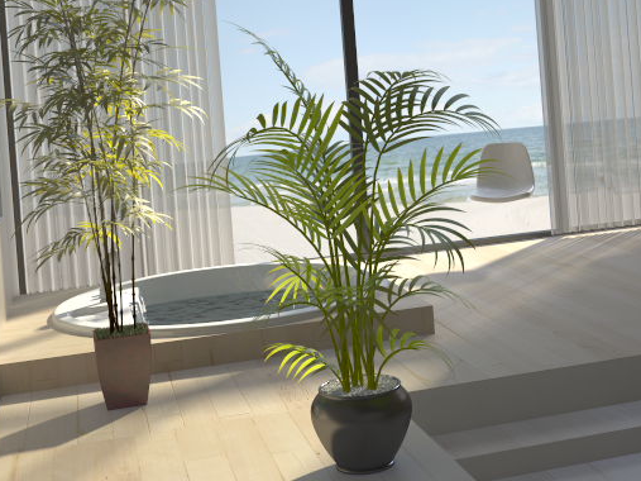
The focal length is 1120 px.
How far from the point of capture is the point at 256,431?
12.7 feet

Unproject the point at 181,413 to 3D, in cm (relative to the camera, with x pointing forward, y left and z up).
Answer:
(416, 49, -60)

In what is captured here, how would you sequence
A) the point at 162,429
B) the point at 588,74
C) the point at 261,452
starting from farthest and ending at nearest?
the point at 588,74, the point at 162,429, the point at 261,452

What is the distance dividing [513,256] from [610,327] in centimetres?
200

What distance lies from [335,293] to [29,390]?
2.01 meters

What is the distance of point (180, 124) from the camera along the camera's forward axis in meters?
6.69

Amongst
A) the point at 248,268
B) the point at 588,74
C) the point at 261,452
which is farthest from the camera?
the point at 588,74

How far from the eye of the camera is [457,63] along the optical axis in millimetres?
17325

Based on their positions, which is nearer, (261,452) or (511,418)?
(261,452)

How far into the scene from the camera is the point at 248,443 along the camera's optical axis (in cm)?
375

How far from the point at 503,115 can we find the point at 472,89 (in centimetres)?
65

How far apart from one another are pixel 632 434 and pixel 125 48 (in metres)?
2.33

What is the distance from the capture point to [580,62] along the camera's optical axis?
23.7 feet

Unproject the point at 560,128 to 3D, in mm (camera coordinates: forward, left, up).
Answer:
(7222, -1572, 723)

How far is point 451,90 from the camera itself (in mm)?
17379

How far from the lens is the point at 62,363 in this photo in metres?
4.68

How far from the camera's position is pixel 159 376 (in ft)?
15.5

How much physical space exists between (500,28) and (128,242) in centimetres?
1168

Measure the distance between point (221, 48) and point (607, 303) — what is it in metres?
12.5

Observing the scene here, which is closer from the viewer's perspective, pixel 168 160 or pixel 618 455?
pixel 618 455

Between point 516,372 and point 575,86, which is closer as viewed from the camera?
point 516,372

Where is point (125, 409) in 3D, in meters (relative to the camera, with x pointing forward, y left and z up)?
(4.28, 0.70, -0.60)

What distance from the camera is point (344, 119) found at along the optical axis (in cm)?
1740
